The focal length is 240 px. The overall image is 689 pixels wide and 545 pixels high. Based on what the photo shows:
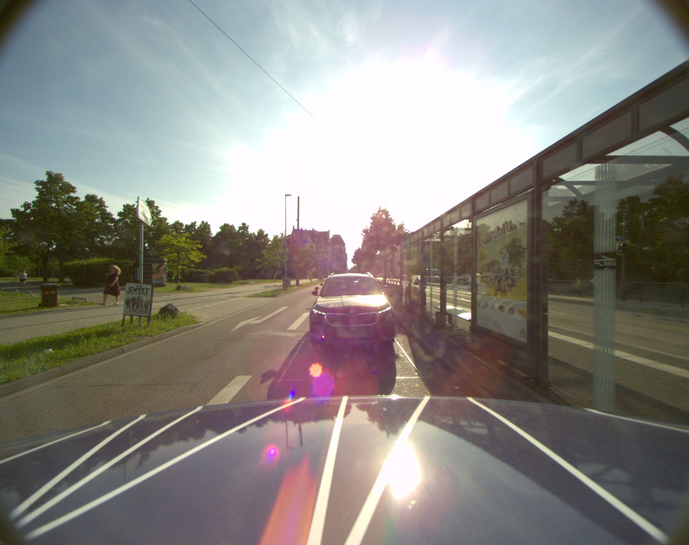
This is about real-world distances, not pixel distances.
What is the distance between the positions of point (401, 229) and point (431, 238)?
1062cm

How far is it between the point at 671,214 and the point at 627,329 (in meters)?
19.8

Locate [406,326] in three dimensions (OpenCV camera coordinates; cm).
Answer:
(171, 145, 684)

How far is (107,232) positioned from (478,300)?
47.5 meters

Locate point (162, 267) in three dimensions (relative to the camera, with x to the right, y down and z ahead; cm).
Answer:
(-1650, -66, 2181)

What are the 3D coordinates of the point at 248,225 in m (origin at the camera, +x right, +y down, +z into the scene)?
(-23.28, -11.86, 57.89)

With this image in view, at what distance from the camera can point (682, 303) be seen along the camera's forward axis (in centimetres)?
1005

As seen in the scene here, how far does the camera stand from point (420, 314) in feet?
22.3

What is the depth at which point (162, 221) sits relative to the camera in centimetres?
3951

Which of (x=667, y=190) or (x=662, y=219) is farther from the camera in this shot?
(x=662, y=219)

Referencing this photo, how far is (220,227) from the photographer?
5329 cm

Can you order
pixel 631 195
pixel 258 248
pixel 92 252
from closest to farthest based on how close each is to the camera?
1. pixel 631 195
2. pixel 92 252
3. pixel 258 248

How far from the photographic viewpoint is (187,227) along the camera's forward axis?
45.1 m

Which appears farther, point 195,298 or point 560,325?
point 195,298

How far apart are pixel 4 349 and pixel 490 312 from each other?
30.8ft

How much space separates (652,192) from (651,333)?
6.98 meters

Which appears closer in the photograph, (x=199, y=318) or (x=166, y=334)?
(x=166, y=334)

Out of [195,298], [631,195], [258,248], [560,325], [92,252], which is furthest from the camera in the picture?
[258,248]

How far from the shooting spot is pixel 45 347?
5064 millimetres

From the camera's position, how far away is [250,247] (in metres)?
59.1

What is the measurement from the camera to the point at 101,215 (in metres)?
37.9

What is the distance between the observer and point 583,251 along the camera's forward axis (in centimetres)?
2256

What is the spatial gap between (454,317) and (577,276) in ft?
85.4
